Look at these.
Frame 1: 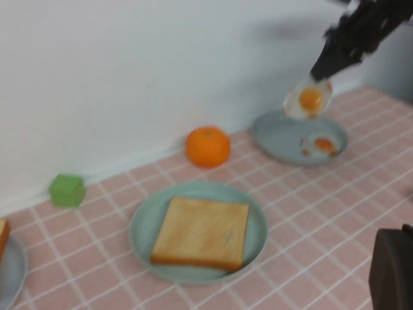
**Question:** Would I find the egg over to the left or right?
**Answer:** Right

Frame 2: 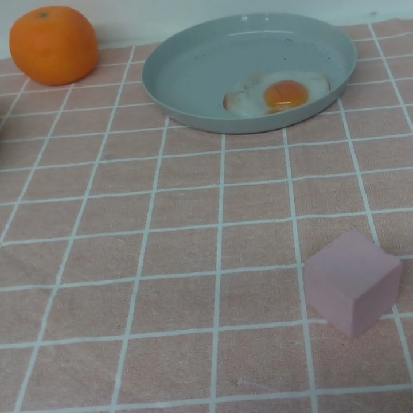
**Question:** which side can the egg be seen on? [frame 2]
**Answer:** Right

